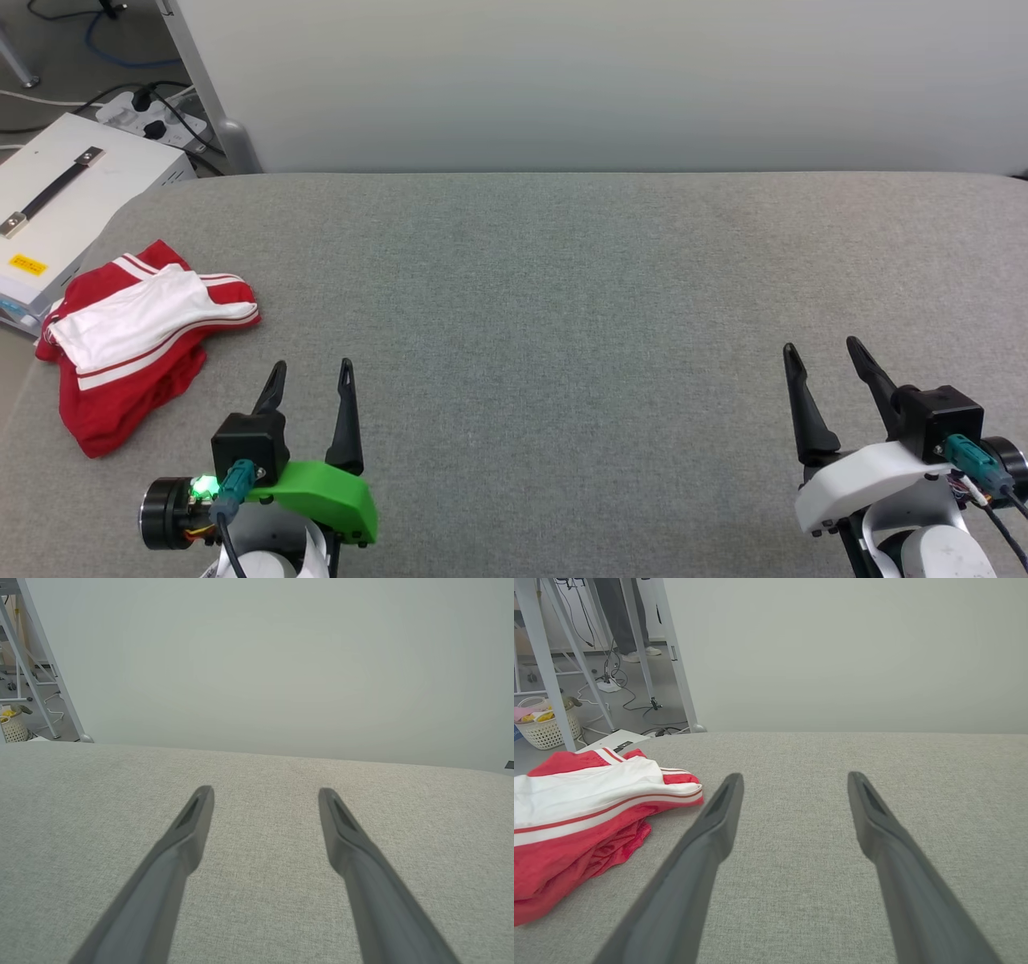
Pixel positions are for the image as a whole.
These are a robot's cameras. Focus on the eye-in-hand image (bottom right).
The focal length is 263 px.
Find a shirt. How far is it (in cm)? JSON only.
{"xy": [585, 815], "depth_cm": 21.1}
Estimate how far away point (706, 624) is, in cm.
55.7
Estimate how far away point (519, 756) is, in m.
1.03
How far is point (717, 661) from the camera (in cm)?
60.1
